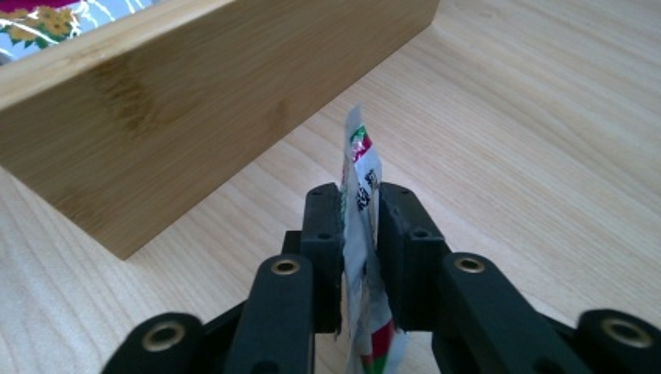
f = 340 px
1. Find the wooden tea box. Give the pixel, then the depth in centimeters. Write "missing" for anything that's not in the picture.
<194, 109>, 11.0 centimetres
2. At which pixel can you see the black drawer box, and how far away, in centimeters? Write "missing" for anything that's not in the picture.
missing
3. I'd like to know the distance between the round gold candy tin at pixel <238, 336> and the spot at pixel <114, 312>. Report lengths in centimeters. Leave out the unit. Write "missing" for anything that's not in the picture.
missing
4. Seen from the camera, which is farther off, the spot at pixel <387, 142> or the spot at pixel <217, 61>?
spot at pixel <387, 142>
